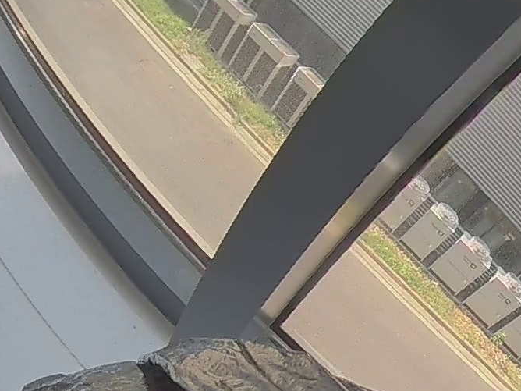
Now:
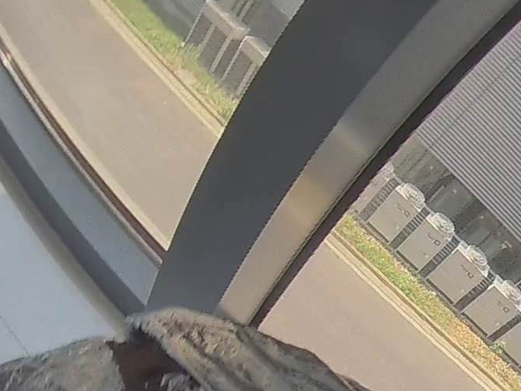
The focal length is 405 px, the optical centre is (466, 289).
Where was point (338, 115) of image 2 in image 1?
[388, 149]
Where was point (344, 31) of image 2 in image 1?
[397, 70]
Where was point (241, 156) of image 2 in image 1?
[291, 178]
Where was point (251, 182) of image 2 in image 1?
[300, 202]
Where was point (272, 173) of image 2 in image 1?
[321, 196]
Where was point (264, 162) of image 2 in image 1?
[314, 185]
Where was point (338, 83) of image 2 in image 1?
[390, 118]
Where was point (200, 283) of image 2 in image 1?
[242, 291]
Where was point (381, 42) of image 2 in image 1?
[431, 83]
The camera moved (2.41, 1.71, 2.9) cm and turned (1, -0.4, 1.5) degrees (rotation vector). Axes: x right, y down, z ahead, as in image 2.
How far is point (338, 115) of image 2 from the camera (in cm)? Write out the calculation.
Same point in image 1: (388, 149)
Lens distortion: too large to triangulate
Estimated depth ≈ 21.8 cm
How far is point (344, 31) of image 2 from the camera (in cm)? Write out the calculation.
Same point in image 1: (397, 70)
Lens distortion: too large to triangulate
Estimated depth ≈ 19.4 cm
